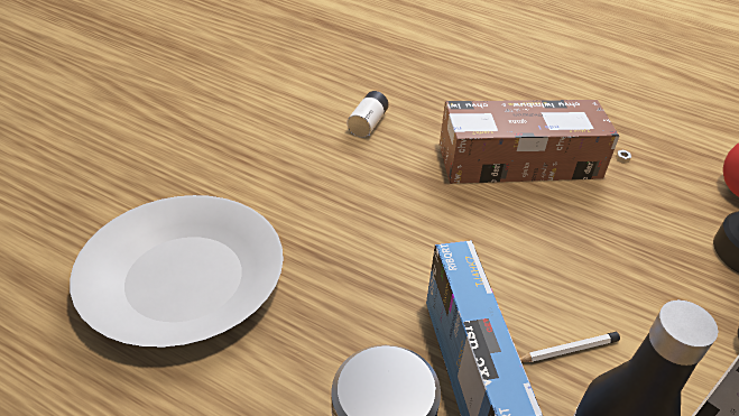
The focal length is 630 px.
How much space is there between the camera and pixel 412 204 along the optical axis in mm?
719

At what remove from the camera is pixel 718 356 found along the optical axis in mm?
578

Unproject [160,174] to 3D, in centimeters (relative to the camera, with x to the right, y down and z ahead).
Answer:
(-23.6, -3.8, 74.2)

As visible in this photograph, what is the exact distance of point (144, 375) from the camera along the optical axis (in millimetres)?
552

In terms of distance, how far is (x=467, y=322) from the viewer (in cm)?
49.6

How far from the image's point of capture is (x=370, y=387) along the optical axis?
423 mm

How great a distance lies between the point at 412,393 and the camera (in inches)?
16.57

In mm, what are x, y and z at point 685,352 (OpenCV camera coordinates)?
(162, 74, 312)

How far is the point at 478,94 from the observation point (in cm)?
89.1

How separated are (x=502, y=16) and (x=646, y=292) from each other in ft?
1.988

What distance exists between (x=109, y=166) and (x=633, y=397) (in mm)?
618

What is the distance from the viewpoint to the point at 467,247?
55.7cm

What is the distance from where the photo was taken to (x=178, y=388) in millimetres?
543

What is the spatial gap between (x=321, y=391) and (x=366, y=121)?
1.185ft

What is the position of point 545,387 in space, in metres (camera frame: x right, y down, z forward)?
(0.157, 0.159, 0.550)
